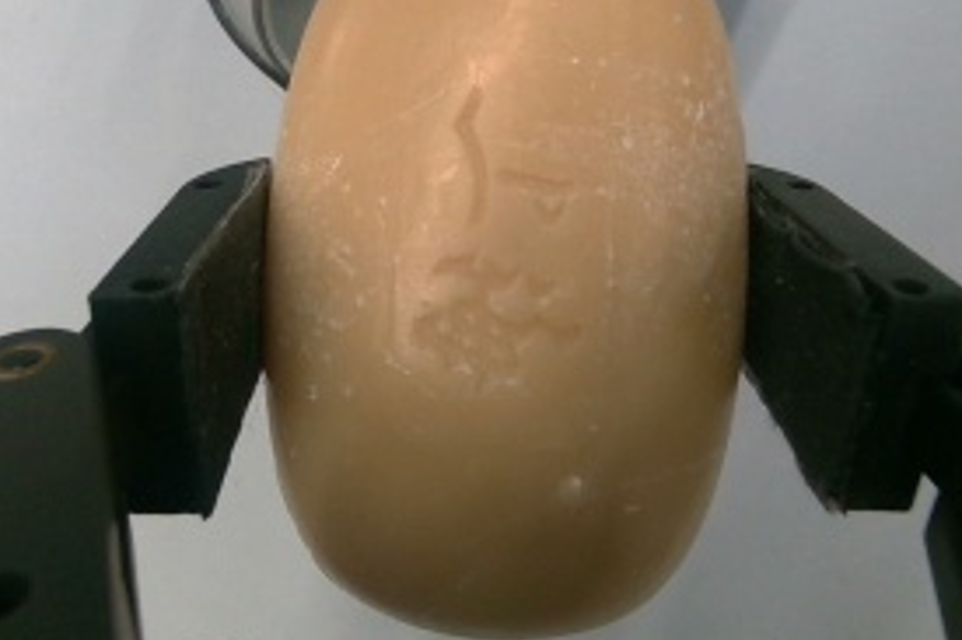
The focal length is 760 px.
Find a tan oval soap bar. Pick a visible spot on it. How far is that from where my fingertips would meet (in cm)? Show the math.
Where the fingertips would meet: at (481, 201), depth ≈ 10.8 cm
Tan oval soap bar: at (505, 225), depth ≈ 7.9 cm
Forward = object depth - fingertip depth = 7.9 - 10.8 = -2.9 cm
Right of the fingertips ≈ 0.1 cm
Down from the fingertips ≈ 0.4 cm
Straight-line distance = sqrt(forward^2 + right^2 + down^2) = sqrt((-2.9)^2 + 0.1^2 + 0.4^2) = 2.9 cm
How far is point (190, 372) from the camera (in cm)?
7.5
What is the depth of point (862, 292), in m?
0.075
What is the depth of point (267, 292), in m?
0.093
